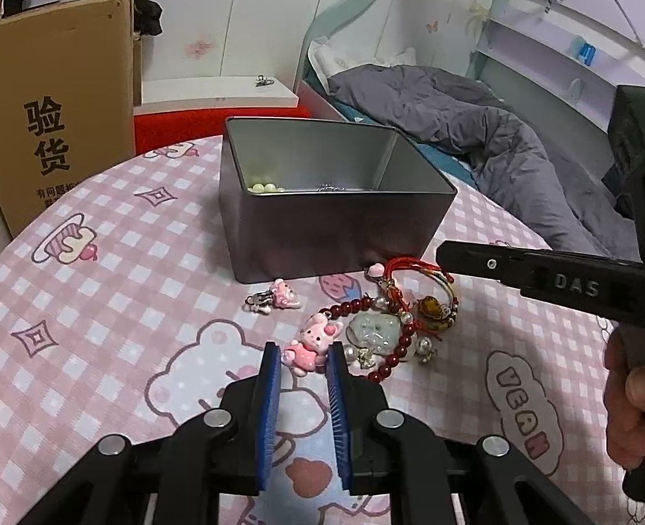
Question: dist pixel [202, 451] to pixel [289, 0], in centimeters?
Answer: My estimate is 166.6 cm.

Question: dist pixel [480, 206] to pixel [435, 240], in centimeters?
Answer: My estimate is 11.5 cm.

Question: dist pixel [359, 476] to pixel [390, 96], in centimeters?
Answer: My estimate is 138.3 cm.

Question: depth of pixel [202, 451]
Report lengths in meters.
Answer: 0.064 m.

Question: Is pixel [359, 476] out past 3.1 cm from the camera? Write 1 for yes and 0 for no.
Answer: 1

